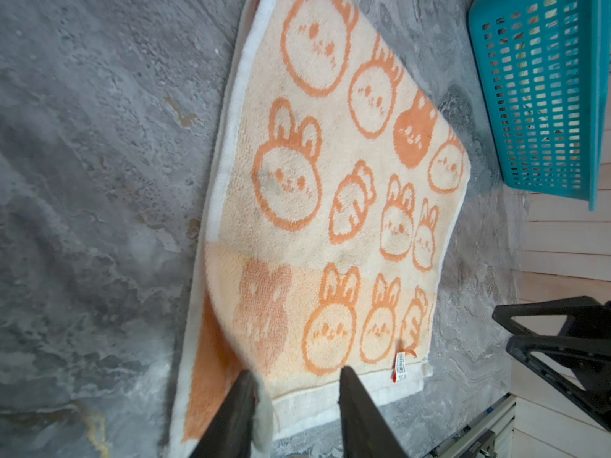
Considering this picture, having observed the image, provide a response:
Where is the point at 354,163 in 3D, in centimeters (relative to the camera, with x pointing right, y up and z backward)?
(3.4, 4.2, -18.0)

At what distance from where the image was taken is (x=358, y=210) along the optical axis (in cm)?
18.5

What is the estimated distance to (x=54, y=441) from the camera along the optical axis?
3.38 inches

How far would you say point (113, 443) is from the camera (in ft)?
0.320

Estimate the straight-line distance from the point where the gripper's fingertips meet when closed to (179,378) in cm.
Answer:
5.8

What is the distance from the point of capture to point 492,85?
1.146 ft

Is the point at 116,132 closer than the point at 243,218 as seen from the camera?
Yes

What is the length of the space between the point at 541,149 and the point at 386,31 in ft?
1.014

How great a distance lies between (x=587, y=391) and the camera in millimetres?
210

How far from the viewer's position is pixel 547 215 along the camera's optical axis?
0.646 meters

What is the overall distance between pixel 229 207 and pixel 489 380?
0.557m

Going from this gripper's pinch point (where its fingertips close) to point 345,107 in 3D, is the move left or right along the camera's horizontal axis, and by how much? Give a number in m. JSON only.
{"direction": "right", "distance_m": 0.030}

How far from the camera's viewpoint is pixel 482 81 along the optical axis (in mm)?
352

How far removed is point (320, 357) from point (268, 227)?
0.088 m

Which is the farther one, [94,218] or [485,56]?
[485,56]

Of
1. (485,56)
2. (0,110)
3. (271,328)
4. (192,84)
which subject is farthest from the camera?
(485,56)

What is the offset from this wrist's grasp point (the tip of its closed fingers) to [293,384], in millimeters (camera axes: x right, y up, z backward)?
(-3, -34, -58)

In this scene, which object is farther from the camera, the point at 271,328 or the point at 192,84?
the point at 271,328

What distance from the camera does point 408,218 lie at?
22.9 centimetres

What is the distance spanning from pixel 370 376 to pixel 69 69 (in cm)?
24.1

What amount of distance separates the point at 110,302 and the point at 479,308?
18.44 inches

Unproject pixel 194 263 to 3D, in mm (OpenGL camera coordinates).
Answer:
(-52, -15, -117)

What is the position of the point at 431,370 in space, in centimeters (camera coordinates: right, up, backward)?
(14.2, -14.9, -29.1)

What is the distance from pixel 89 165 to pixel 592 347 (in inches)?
12.88

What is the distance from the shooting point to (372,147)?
19.3 cm

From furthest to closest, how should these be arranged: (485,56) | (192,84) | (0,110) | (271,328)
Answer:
(485,56) → (271,328) → (192,84) → (0,110)

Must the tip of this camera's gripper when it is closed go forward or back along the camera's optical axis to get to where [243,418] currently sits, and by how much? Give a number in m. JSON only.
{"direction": "back", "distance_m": 0.020}
